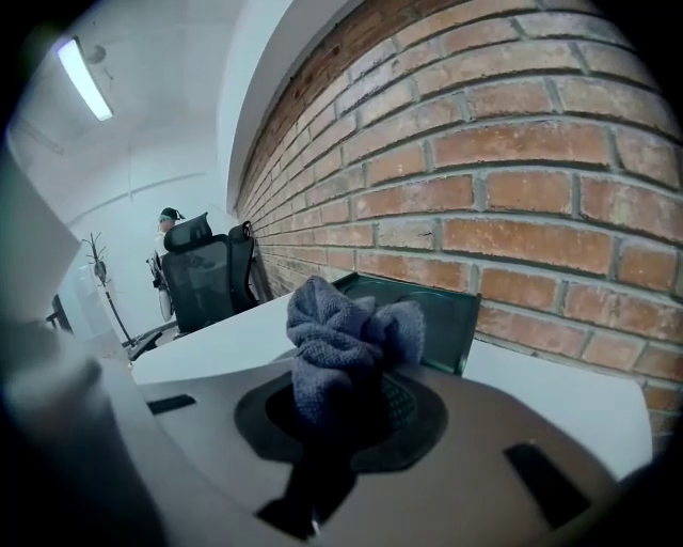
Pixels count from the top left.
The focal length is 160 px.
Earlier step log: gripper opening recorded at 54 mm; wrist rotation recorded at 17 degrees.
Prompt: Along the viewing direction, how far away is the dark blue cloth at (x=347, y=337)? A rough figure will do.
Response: About 8 cm.

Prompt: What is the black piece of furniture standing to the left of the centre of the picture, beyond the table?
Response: An office chair

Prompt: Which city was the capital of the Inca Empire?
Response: The capital of the Inca Empire was Cusco.

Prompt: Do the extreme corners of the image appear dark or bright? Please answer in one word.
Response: Dark

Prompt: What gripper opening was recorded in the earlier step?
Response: The gripper opening was recorded at 54 mm.

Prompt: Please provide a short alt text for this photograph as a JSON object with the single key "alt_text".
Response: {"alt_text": "A crumpled bluish-grey cloth in front of a white table beside a brick wall, seen through a wide-angle camera."}

